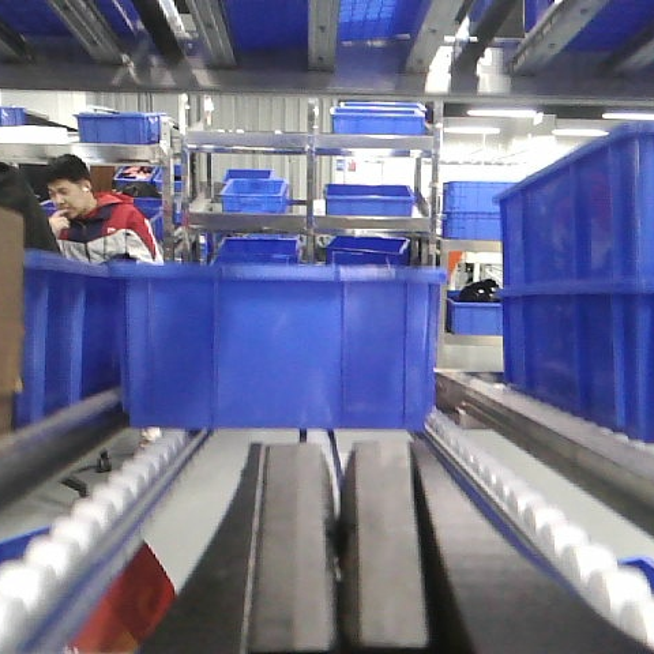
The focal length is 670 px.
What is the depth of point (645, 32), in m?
0.819
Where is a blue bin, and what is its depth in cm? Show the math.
Location: (292, 346)
Edge pixels: (126, 345), (435, 347)
Size in pixels = sqrt((435 - 126)^2 + (347 - 345)^2) = 309 px
Real size ≈ 33.1 cm
Distance from the camera = focal length * real size / size in pixels = 670 * 33.1 / 309 = 71.8 cm
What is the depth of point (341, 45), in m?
0.936
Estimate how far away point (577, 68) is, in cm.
92.5
